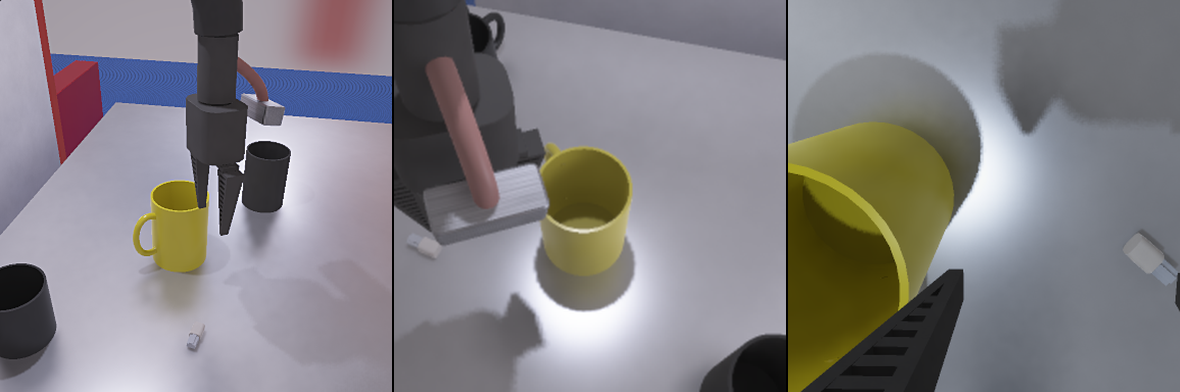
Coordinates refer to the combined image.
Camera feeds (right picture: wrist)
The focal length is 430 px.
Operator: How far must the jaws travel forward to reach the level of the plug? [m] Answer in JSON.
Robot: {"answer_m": 0.123}
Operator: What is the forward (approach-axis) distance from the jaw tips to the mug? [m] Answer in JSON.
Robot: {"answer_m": 0.099}
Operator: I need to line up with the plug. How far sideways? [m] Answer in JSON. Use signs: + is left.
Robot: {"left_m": -0.057}
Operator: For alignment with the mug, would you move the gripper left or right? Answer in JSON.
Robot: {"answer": "left"}
